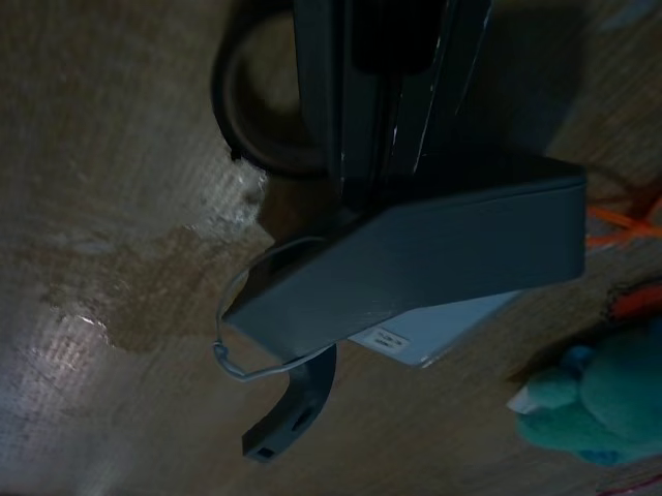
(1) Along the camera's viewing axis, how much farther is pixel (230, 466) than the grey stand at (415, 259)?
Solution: 18.1 cm
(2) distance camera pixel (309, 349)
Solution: 12.6 cm
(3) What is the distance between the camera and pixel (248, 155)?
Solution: 12.6 cm
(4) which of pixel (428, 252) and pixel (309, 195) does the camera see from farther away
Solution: pixel (309, 195)
